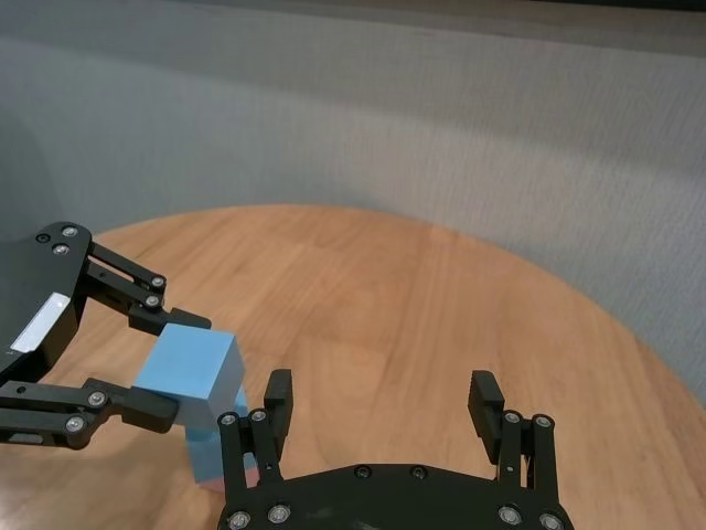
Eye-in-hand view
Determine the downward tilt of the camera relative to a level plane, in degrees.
32
